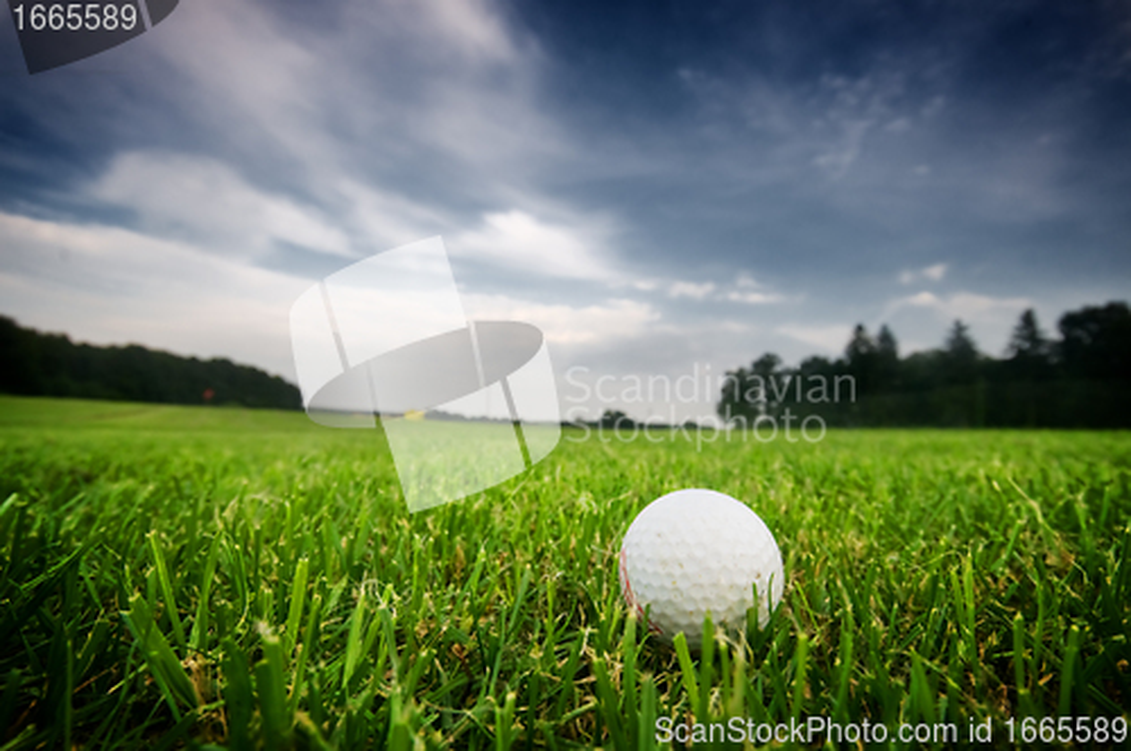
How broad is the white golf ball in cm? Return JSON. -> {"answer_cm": 4.3}
